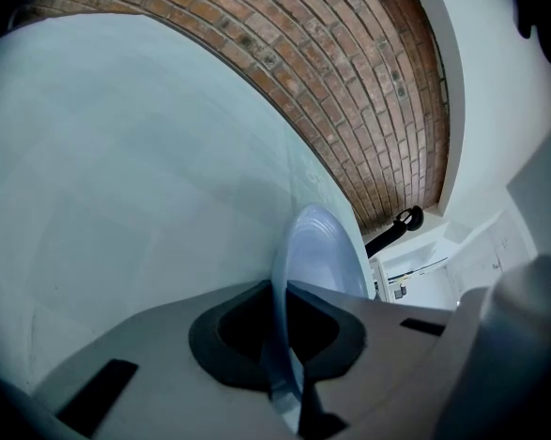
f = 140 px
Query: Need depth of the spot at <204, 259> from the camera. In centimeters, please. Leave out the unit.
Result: 9.1
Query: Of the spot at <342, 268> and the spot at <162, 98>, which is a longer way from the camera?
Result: spot at <342, 268>
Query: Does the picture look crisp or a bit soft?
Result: A bit soft, with wide-angle distortion
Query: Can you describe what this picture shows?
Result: A gripper holds a pale, shallow plate-like dish on its edge over a light-coloured surface, with a curved-looking brick wall and a white room behind it.
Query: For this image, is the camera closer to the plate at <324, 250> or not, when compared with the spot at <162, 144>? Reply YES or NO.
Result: NO.
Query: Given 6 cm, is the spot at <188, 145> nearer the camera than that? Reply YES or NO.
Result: NO.
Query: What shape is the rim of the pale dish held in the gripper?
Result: Rounded
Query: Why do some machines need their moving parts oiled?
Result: Oil reduces friction, so the parts move smoothly and wear out more slowly.
